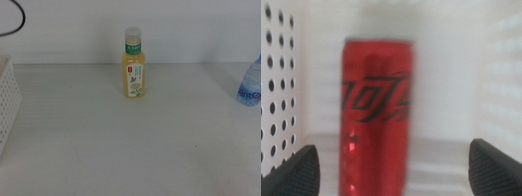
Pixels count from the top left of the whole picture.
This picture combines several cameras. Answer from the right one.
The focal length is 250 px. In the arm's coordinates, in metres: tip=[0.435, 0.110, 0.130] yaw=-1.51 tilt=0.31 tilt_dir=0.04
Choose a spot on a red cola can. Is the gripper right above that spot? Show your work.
Red cola can: pixel (374, 117)
Where the gripper would land: (392, 125)
Gap right in the picture: about -0.014 m
Gap up in the picture: about 0.013 m
Picture right, in the arm's axes = (cos(yaw), sin(yaw)) = (cos(-1.51), sin(-1.51)) = (0.061, -0.998)
Picture up, in the arm's axes = (-sin(yaw), cos(yaw)) = (0.998, 0.061)
Move = gap right * picture right + gap up * picture up = -0.014 * (0.061, -0.998) + 0.013 * (0.998, 0.061) = (0.012, 0.015) m
New position = tip + move = (0.435, 0.110) + (0.012, 0.015) = (0.447, 0.125) m
Distance to move = sqrt(0.012^2 + 0.015^2) = 0.019 m
Lined up (within 0.02 m)? 0.019 < 0.02, so yes
